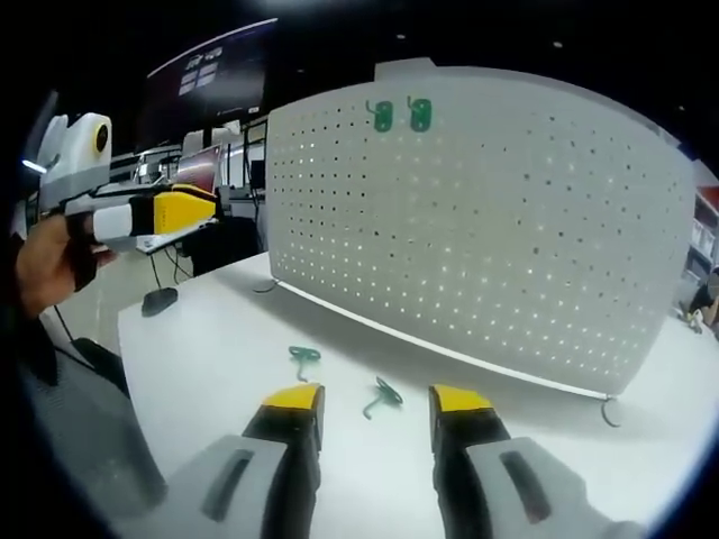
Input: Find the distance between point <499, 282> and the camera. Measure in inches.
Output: 10 inches
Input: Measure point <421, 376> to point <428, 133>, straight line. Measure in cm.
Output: 30 centimetres
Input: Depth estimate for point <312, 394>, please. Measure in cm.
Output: 9 centimetres
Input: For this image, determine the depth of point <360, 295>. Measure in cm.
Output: 38 centimetres
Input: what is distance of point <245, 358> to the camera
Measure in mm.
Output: 284 millimetres
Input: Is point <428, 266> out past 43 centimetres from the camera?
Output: No
